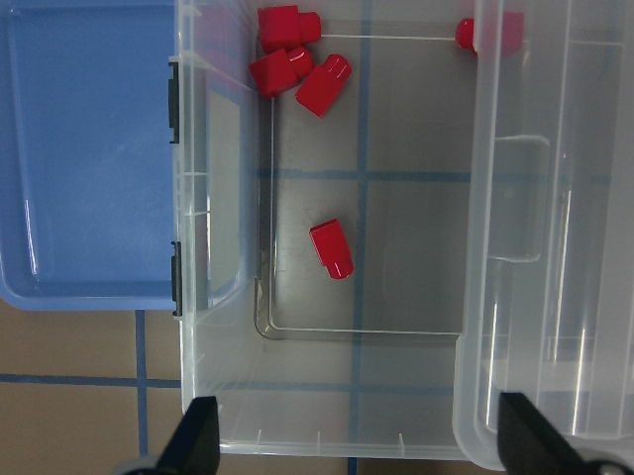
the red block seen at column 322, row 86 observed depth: 42.7 cm.
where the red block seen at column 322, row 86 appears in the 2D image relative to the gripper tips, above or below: Above.
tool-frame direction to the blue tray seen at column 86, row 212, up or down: Up.
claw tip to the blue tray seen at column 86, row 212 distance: 42.0 cm.
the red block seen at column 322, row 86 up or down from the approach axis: Up.
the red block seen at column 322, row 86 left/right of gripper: Left.
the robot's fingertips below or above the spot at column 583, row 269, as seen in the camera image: Below.
